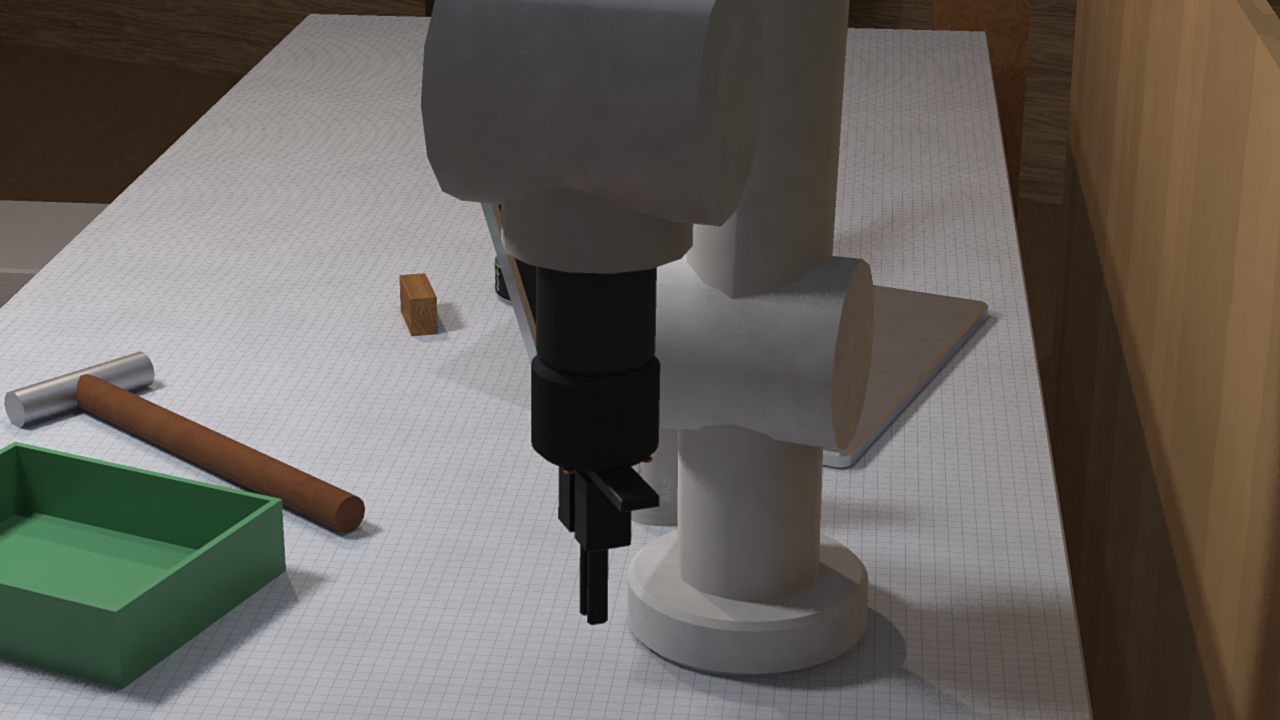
Q1. Tell me the distance from the viewpoint to pixel (284, 509). [m] Reply in plain English.
A1. About 1.52 m.

Q2. How far does the hammer @ (180, 436) lie from the point of view of this shot in m? Reply in plain English.
A2. Maybe 1.58 m.

Q3. Is the tray @ (117, 553) nearer than 2 m to the camera or not? True or false?
A3. true

